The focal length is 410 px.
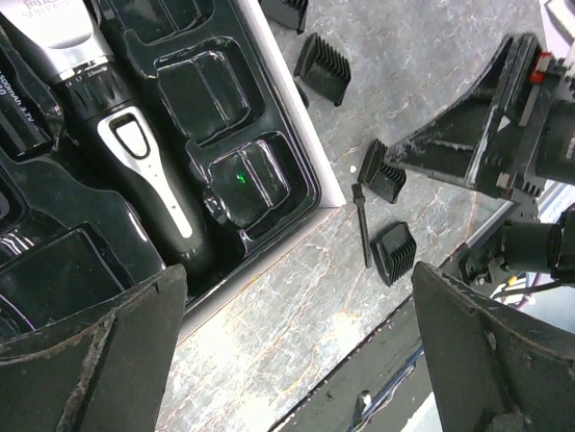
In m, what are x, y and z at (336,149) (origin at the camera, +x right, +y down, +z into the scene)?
(0.043, -0.058, 0.358)

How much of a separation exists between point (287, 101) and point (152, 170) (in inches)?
3.71

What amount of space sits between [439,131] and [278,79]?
0.411 feet

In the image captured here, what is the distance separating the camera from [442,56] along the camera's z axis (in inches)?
17.54

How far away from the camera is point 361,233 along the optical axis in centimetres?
37.6

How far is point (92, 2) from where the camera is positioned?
0.686ft

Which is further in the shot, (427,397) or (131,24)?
(427,397)

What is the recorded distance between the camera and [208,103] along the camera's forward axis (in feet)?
0.784

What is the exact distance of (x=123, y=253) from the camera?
0.209 m

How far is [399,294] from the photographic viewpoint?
411 mm

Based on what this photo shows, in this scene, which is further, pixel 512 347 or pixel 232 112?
pixel 232 112

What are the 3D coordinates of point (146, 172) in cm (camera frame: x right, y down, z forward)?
(-7.4, -2.3, 21.6)

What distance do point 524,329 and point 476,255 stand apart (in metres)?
0.432

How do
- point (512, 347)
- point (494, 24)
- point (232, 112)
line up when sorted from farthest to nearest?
point (494, 24) > point (232, 112) > point (512, 347)

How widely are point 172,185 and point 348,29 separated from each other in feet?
0.774

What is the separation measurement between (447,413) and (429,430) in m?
0.395

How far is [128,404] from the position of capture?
0.328 ft

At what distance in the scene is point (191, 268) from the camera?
23.4 cm

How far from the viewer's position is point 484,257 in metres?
0.485

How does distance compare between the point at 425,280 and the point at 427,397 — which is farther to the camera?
the point at 427,397

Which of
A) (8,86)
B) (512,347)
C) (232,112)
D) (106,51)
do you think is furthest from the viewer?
(232,112)

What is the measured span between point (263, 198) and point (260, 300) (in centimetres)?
9.4

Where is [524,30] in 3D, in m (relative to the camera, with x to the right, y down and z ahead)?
(0.333, -0.260, 0.558)
